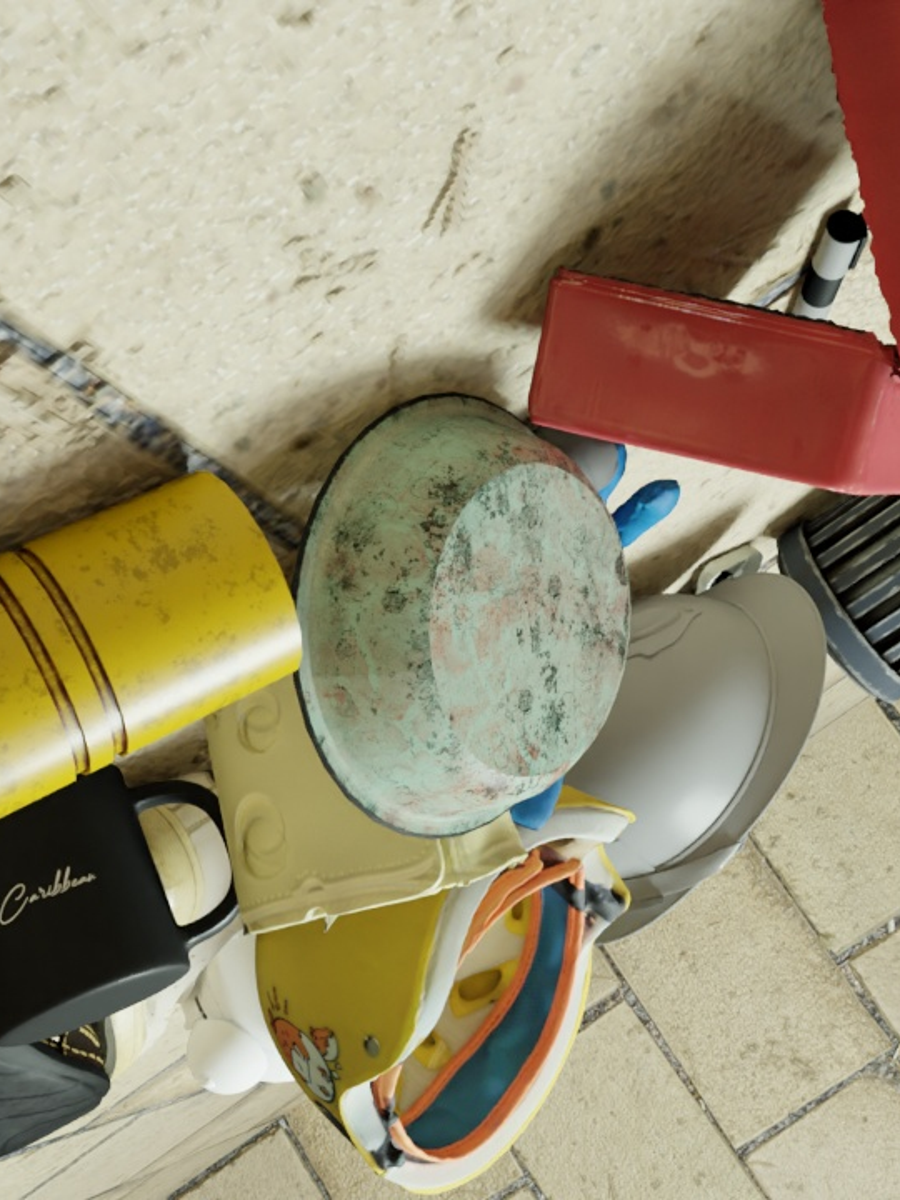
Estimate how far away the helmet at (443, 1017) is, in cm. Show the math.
Edge pixels: (260, 1004), (632, 822)
True span: about 21.5 cm
Apparent span = sqrt((632 - 260)^2 + (1004 - 822)^2) = 414 px
Focal length: about 1530 px
Depth = focal length * true span / apparent span = 1530 * 21.5 / 414 = 79.5 cm
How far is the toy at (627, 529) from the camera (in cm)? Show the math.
Edge pixels: (569, 433), (540, 827)
True span: about 18.2 cm
Apparent span = sqrt((569 - 540)^2 + (827 - 433)^2) = 395 px
Depth = focal length * true span / apparent span = 1530 * 18.2 / 395 = 70.5 cm
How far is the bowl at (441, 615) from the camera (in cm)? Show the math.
Edge pixels: (461, 393), (461, 834)
True span: about 15.4 cm
Apparent span = 834 - 393 = 441 px
Depth = focal length * true span / apparent span = 1530 * 15.4 / 441 = 53.4 cm
